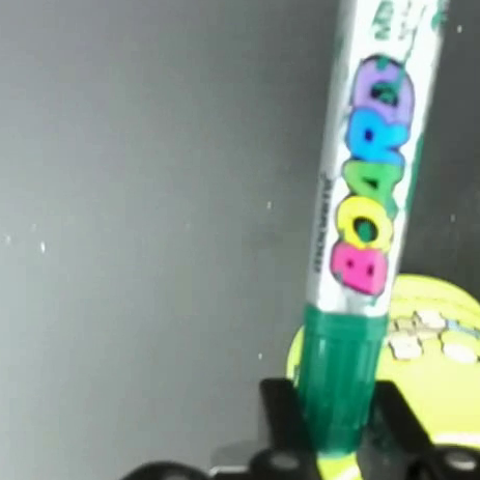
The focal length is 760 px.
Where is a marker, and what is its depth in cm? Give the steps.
Pixel: (383, 110)
Edge pixels: (318, 200), (407, 214)
Size in pixels = √((407 − 318)² + (214 − 200)²) = 90 px
Real size ≈ 1.6 cm
Depth = focal length × real size ÷ size in pixels = 760 × 1.6 ÷ 90 = 13.5 cm
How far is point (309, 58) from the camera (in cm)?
24.5
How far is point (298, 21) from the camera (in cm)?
23.9
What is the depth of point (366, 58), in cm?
12.3
